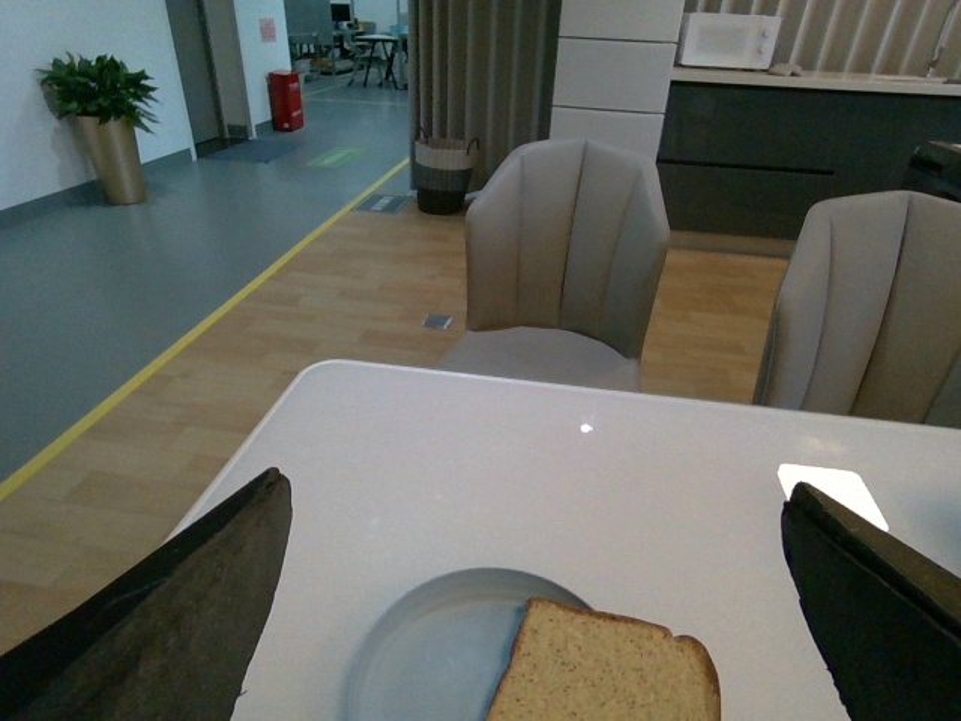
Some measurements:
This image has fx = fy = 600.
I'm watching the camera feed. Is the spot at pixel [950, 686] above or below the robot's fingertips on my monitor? below
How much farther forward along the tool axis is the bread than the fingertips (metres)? 0.174
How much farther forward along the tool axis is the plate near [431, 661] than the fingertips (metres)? 0.196
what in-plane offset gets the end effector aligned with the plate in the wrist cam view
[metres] 0.044 to the left and 0.338 down
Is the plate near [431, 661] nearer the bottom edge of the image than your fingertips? yes
